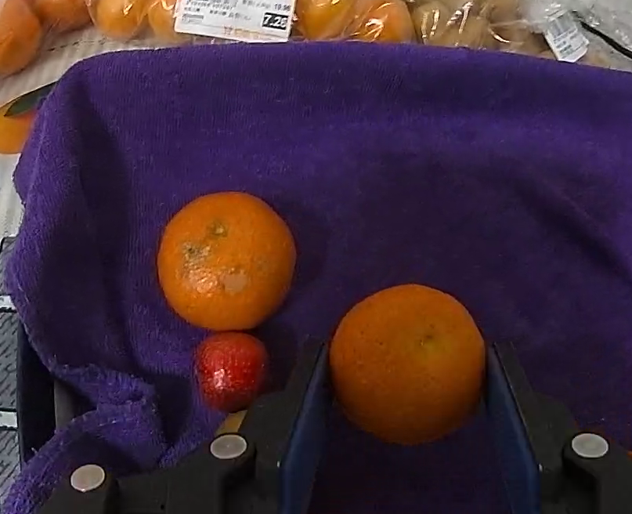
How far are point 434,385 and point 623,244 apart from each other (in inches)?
5.52

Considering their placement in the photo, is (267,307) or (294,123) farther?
(294,123)

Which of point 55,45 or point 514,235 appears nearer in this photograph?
point 514,235

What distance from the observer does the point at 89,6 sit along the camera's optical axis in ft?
0.682

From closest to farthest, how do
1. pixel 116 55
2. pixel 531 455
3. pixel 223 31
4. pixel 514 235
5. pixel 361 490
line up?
pixel 531 455 → pixel 361 490 → pixel 116 55 → pixel 514 235 → pixel 223 31

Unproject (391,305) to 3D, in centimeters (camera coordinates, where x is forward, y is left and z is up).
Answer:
(11.3, -1.8, -1.2)

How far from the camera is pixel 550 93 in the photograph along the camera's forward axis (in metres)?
0.193

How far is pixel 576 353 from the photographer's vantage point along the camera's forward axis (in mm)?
158

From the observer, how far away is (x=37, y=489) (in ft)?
0.306

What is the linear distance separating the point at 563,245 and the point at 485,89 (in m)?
0.075

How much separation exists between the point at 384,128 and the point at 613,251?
0.111 metres

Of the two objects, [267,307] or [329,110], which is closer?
[267,307]

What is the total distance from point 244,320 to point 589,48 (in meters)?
0.238

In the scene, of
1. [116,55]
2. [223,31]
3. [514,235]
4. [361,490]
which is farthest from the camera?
[223,31]

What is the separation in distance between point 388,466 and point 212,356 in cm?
6.1

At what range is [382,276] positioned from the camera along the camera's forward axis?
0.165 metres

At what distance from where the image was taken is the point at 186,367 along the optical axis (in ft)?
0.468

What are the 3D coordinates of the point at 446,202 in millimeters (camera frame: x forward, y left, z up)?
(184, -51, 21)

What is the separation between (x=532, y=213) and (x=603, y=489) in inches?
5.71

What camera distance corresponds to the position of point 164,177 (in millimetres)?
169

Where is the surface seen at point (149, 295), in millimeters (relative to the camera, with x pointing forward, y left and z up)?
(152, 55, -13)

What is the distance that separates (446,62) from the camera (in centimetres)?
18.0

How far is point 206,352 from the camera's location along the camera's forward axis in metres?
0.129
